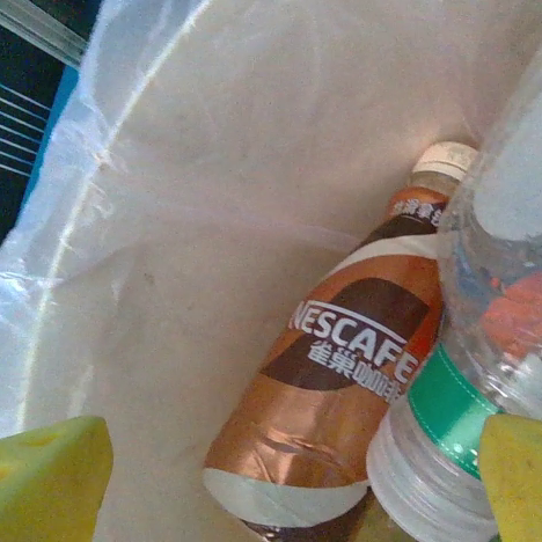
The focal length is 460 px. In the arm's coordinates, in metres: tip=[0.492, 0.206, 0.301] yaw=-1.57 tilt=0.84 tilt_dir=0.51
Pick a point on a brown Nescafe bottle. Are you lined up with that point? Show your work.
Brown Nescafe bottle: at (286, 471)
Spot straight below the gripper: (382, 417)
Error right in the picture ≈ -0.028 m
Error up in the picture ≈ -0.016 m
Picture right, in the arm's axes = (cos(yaw), sin(yaw)) = (cos(-1.57), sin(-1.57)) = (0.001, -1.000)
Picture up, in the arm's axes = (-sin(yaw), cos(yaw)) = (1.000, 0.001)
Move = error right × picture right + error up × picture up = -0.028 × (0.001, -1.000) + (-0.016) × (1.000, 0.001) = (-0.016, 0.028) m
Target = tip + move = (0.492, 0.206) + (-0.016, 0.028) = (0.476, 0.234) m
Length of the move = √((-0.016)² + 0.028²) = 0.032 m
Lined up (within 0.02 m)? 0.032 ≥ 0.02, so no
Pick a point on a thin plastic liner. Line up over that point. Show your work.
Thin plastic liner: at (242, 127)
Spot straight below the gripper: (382, 417)
Error right in the picture ≈ -0.023 m
Error up in the picture ≈ 0.085 m
Picture right, in the arm's axes = (cos(yaw), sin(yaw)) = (cos(-1.57), sin(-1.57)) = (0.001, -1.000)
Picture up, in the arm's axes = (-sin(yaw), cos(yaw)) = (1.000, 0.001)
Move = error right × picture right + error up × picture up = -0.023 × (0.001, -1.000) + 0.085 × (1.000, 0.001) = (0.085, 0.023) m
Target = tip + move = (0.492, 0.206) + (0.085, 0.023) = (0.577, 0.229) m
Length of the move = √(0.085² + 0.023²) = 0.088 m
Lined up before the move (within 0.02 m)? 0.088 ≥ 0.02, so no
